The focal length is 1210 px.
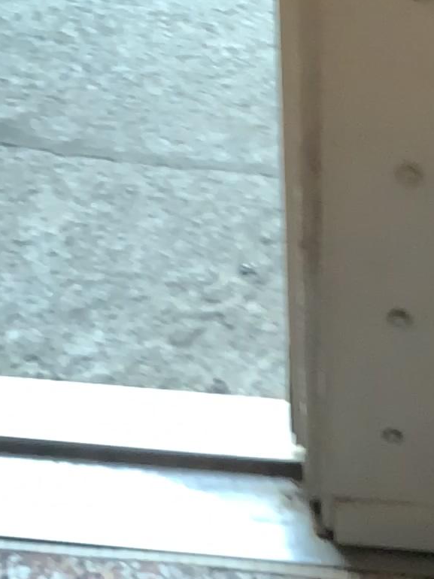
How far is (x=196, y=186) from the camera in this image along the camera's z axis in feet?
6.81

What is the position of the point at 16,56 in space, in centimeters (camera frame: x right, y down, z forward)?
(-39, -46, 241)

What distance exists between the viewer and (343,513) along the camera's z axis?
4.91 feet

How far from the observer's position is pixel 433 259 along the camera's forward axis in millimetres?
1176

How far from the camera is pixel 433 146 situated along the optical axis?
109 centimetres

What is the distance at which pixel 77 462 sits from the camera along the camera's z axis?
1649mm

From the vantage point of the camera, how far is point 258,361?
1.77 meters

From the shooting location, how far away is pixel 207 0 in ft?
8.26

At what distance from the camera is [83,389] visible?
1.75m

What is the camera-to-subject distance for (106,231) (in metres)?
2.01
